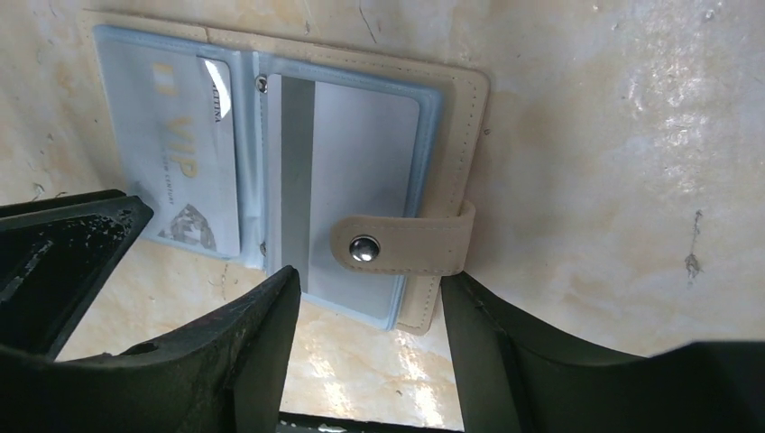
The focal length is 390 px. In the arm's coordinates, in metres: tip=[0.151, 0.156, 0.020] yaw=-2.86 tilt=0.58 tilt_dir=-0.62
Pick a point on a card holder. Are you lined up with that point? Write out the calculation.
Card holder: at (327, 191)
Going straight down, the gripper lands at: (376, 267)
Gap right in the image ≈ -0.018 m
Gap up in the image ≈ 0.029 m
Image right, in the arm's axes = (cos(yaw), sin(yaw)) = (cos(-2.86), sin(-2.86)) = (-0.961, -0.278)
Image up, in the arm's axes = (-sin(yaw), cos(yaw)) = (0.278, -0.961)
Move = gap right × image right + gap up × image up = -0.018 × (-0.961, -0.278) + 0.029 × (0.278, -0.961) = (0.025, -0.023) m
Target = tip + move = (0.151, 0.156) + (0.025, -0.023) = (0.176, 0.133) m
Distance to move = √(0.025² + (-0.023)²) = 0.034 m
Lined up (within 0.02 m)? 0.034 ≥ 0.02, so no
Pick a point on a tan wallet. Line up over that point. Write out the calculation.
Tan wallet: at (423, 243)
Going straight down, the gripper lands at: (376, 267)
Gap right in the image ≈ 0.022 m
Gap up in the image ≈ 0.022 m
Image right, in the arm's axes = (cos(yaw), sin(yaw)) = (cos(-2.86), sin(-2.86)) = (-0.961, -0.278)
Image up, in the arm's axes = (-sin(yaw), cos(yaw)) = (0.278, -0.961)
Move = gap right × image right + gap up × image up = 0.022 × (-0.961, -0.278) + 0.022 × (0.278, -0.961) = (-0.015, -0.027) m
Target = tip + move = (0.151, 0.156) + (-0.015, -0.027) = (0.136, 0.129) m
Distance to move = √((-0.015)² + (-0.027)²) = 0.031 m
Already lined up (within 0.02 m)? 0.031 ≥ 0.02, so no
